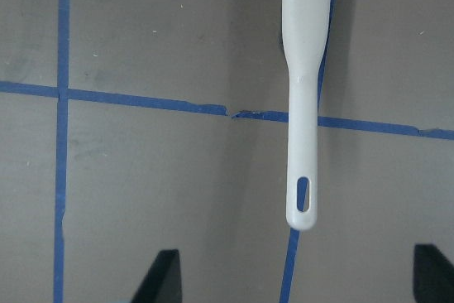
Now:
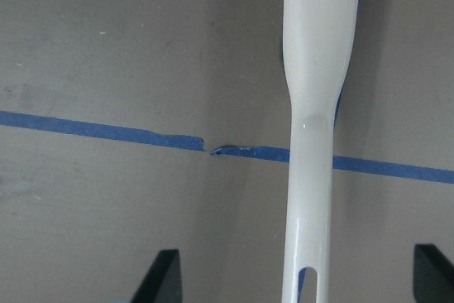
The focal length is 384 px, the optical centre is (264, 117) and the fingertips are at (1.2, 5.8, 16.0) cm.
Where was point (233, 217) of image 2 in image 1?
[248, 165]
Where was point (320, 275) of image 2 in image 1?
[311, 182]
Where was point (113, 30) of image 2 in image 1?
[162, 29]
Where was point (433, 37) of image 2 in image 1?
[386, 29]
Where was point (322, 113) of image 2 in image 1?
[310, 75]
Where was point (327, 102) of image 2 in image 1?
[312, 68]
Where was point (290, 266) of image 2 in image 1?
[291, 178]
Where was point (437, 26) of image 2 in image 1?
[388, 21]
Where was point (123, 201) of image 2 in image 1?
[168, 156]
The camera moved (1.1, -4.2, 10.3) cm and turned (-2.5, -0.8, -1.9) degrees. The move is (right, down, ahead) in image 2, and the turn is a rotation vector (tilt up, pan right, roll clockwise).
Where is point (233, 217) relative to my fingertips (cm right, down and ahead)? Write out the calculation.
Same point in image 1: (248, 165)
Lens distortion: small
Corrected for the turn = (248, 165) rotated by (2.5, 0.8, 1.9) degrees = (252, 148)
Parallax in y = 148 - 217 = -69 px
Pixels from centre = 148 - 117 = 31 px
Depth = (focal length · move down - pixels from centre · move ahead) / parallax = (384 · (-4.2) - 31 · 10.3) / (-69) = (-1612.8 - 319.3) / (-69) = -1932.1 / (-69) = 28.0 cm
Right of the camera = (x - centre x) · depth / focal length = (233 - 264) · 28.0 / 384 = -2.3 cm
Down from the camera = (y - centre y) · depth / focal length = (217 - 117) · 28.0 / 384 = 7.3 cm
From the fingertips = (right, down, depth) - fingertips = (-2.3, 7.3, 28.0) - (1.2, 5.8, 16.0) = (-3.5, 1.5, 12.0) cm
Is that point where the fingertips would close? no
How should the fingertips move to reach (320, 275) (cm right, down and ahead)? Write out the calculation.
Same point in image 1: (311, 182)
Lens distortion: small
Corrected for the turn = (311, 182) rotated by (2.5, 0.8, 1.9) degrees = (314, 167)
Parallax in y = 167 - 275 = -108 px
Pixels from centre = 167 - 117 = 50 px
Depth = (focal length · move down - pixels from centre · move ahead) / parallax = (384 · (-4.2) - 50 · 10.3) / (-108) = (-1612.8 - 515) / (-108) = -2127.8 / (-108) = 19.7 cm
Right of the camera = (x - centre x) · depth / focal length = (320 - 264) · 19.7 / 384 = 2.9 cm
Down from the camera = (y - centre y) · depth / focal length = (275 - 117) · 19.7 / 384 = 8.1 cm
From the fingertips = (right, down, depth) - fingertips = (2.9, 8.1, 19.7) - (1.2, 5.8, 16.0) = (1.7, 2.3, 3.7) cm
Is that point where the fingertips would close? no
